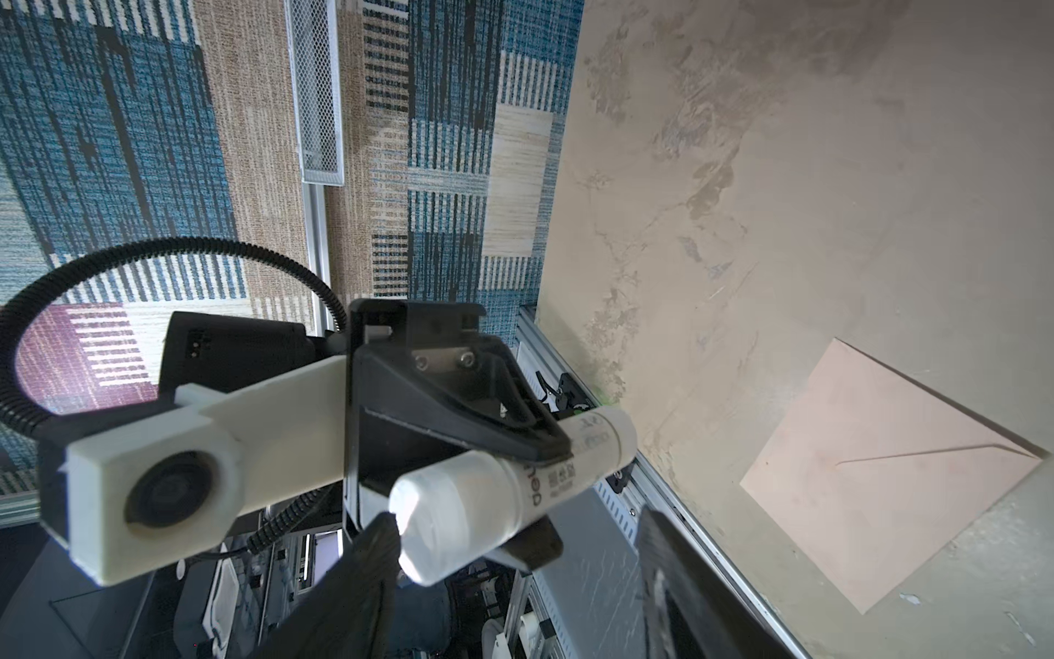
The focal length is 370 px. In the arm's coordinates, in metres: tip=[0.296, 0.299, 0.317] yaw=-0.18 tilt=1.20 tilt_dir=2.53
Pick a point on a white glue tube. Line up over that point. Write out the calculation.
White glue tube: pixel (514, 484)
Where the gripper would land: (517, 537)
Error right in the picture ≈ -0.010 m
Error up in the picture ≈ 0.008 m
Picture right, in the arm's axes = (cos(yaw), sin(yaw)) = (cos(-0.18), sin(-0.18)) = (0.984, -0.179)
Picture up, in the arm's axes = (-sin(yaw), cos(yaw)) = (0.179, 0.984)
Move = error right · picture right + error up · picture up = -0.010 · (0.984, -0.179) + 0.008 · (0.179, 0.984) = (-0.008, 0.010) m
Target = tip + move = (0.296, 0.299) + (-0.008, 0.010) = (0.288, 0.309) m
Length of the move = √((-0.008)² + 0.010²) = 0.013 m
Lined up to begin with (within 0.02 m)? 0.013 < 0.02, so yes
